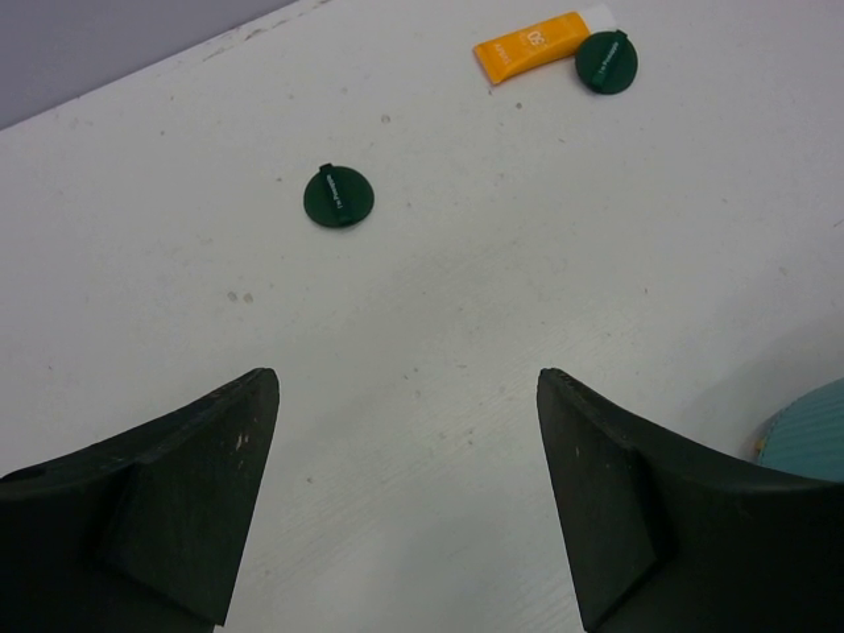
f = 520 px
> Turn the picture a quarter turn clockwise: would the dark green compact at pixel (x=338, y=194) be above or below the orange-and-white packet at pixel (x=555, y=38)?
above
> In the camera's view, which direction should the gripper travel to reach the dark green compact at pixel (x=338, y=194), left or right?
left
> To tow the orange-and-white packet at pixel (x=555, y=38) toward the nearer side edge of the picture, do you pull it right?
yes
